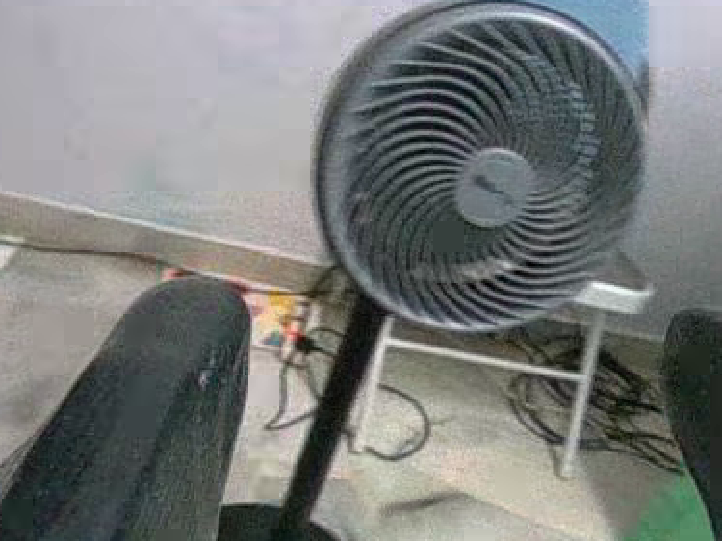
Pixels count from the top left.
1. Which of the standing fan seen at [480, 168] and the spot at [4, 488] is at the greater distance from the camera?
The standing fan seen at [480, 168].
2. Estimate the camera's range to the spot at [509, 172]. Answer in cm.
57.5 centimeters or so.
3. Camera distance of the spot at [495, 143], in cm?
Roughly 57.2 centimeters.
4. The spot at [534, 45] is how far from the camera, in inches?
Around 21.8 inches.
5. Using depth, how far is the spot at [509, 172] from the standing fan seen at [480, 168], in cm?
Somewhere around 2.3 centimeters.
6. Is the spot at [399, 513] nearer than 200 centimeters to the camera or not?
yes
